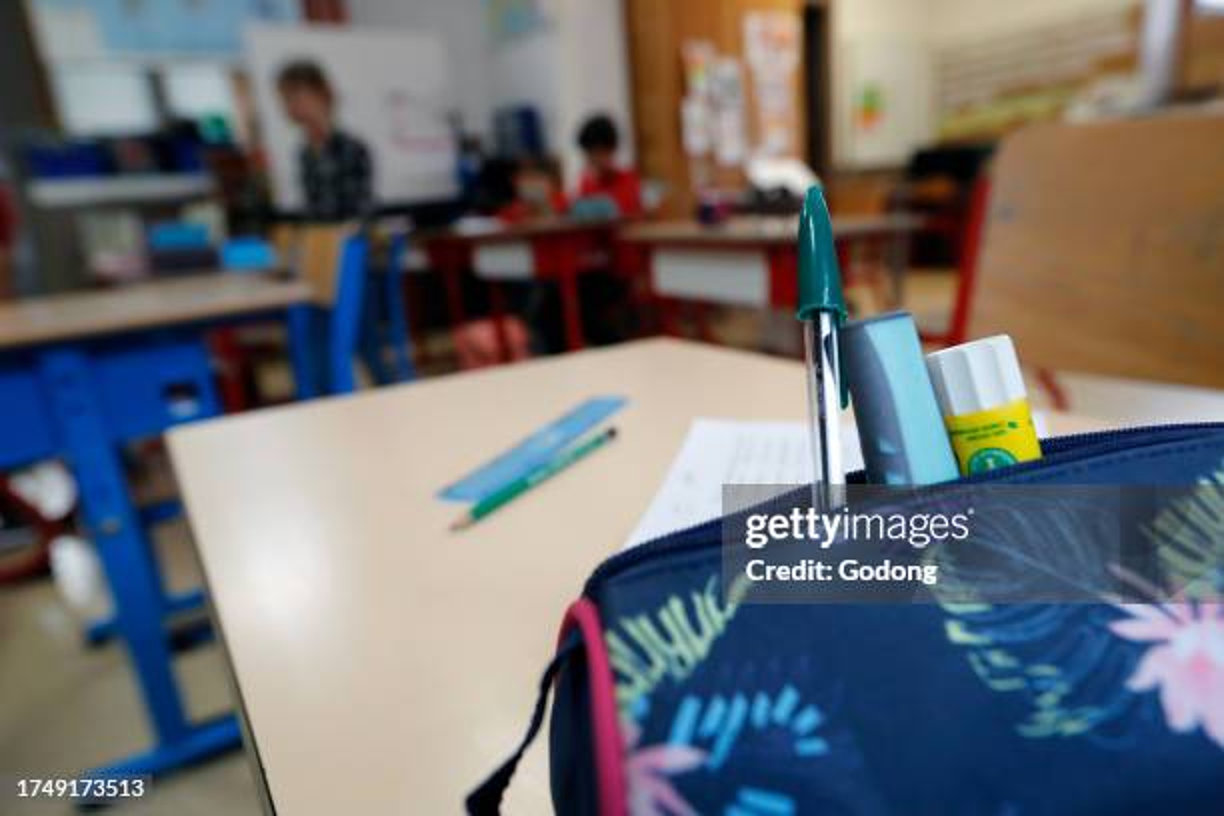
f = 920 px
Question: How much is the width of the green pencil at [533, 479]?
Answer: The green pencil at [533, 479] measures 0.3in across.

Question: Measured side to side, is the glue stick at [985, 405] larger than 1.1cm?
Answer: Yep

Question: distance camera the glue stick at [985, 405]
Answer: From the lens, the glue stick at [985, 405] is about 10.7in away.

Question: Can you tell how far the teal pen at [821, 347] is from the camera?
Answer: The depth of the teal pen at [821, 347] is 10.6in.

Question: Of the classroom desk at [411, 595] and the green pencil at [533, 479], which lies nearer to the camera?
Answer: Between the classroom desk at [411, 595] and the green pencil at [533, 479], the one closer to the camera is the classroom desk.

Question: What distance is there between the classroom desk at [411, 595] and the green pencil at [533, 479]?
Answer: Measured in 3D, the distance from the classroom desk at [411, 595] to the green pencil at [533, 479] is 4.8in.

